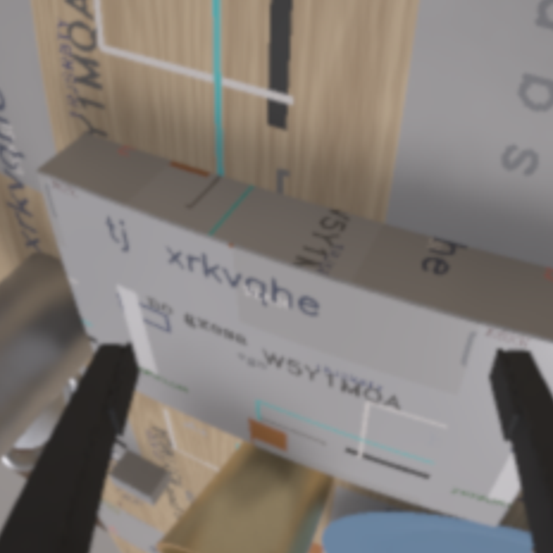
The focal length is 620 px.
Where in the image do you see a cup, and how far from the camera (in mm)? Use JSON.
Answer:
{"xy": [251, 530], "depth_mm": 266}

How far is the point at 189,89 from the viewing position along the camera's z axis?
8.14 inches

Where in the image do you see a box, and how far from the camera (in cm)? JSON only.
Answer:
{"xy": [315, 322], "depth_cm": 20.6}

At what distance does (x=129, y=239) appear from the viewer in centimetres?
22.5

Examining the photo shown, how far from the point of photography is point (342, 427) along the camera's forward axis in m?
0.245

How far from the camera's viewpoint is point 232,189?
220 millimetres

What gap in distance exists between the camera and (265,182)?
0.219m

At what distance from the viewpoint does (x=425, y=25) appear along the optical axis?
0.153 meters

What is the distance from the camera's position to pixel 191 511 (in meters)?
0.281

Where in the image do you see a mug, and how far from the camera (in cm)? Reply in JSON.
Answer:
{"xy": [1, 365], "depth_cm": 28.7}
